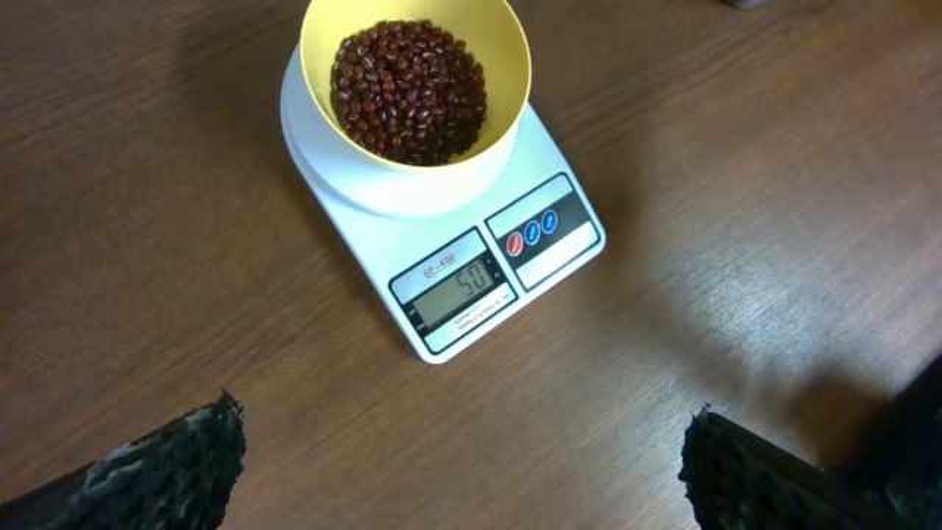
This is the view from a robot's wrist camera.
the white scale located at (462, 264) forward offset from the gripper tips along the gripper's axis ... 20.4 centimeters
lateral move to align with the white scale ... left: 0.6 centimeters
